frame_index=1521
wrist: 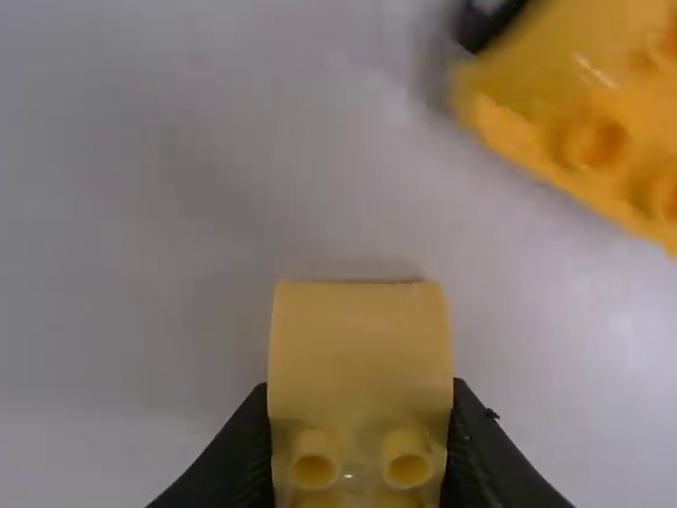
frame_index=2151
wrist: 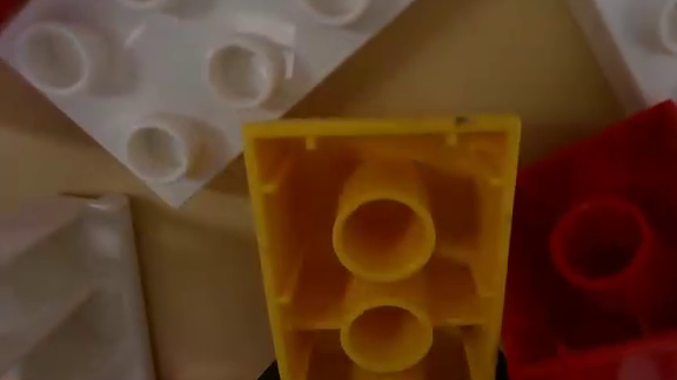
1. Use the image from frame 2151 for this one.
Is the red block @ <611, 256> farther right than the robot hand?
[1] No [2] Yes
[2]
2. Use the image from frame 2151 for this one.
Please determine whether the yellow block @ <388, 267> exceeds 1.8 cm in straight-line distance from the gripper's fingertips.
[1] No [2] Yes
[2]
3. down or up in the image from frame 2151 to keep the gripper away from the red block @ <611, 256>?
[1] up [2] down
[2]
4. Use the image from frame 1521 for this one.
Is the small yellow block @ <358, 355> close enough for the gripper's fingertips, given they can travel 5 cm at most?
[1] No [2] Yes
[2]
